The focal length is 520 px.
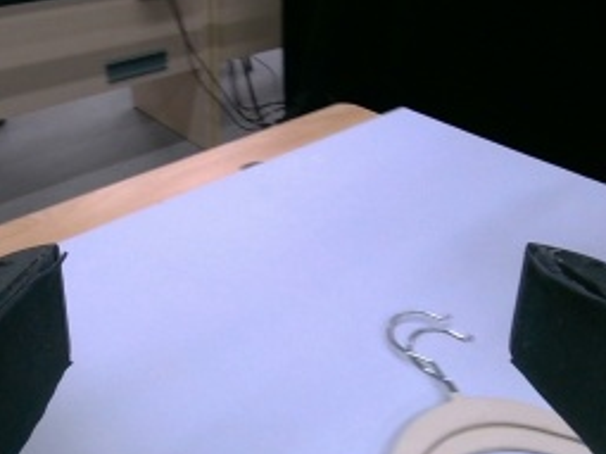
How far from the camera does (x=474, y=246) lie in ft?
1.610

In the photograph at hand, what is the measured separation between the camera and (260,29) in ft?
5.738

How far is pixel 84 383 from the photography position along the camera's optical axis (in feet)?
1.078

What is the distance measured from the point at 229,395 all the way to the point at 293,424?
0.150 ft

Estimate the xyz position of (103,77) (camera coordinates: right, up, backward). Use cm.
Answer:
(-59.1, 44.4, -147.0)

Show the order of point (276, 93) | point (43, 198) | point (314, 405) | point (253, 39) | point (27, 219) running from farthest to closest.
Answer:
point (276, 93), point (253, 39), point (43, 198), point (27, 219), point (314, 405)

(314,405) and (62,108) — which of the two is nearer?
(314,405)

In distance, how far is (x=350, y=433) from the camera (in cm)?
32.0

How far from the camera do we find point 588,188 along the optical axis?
23.14 inches

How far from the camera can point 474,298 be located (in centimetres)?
43.3

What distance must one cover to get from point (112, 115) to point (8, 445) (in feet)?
7.214

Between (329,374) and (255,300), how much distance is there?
88 millimetres

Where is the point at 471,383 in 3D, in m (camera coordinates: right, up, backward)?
(0.112, -0.106, -0.361)

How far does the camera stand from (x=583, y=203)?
0.563 m

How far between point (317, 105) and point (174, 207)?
1185mm

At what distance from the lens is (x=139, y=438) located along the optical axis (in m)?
0.300
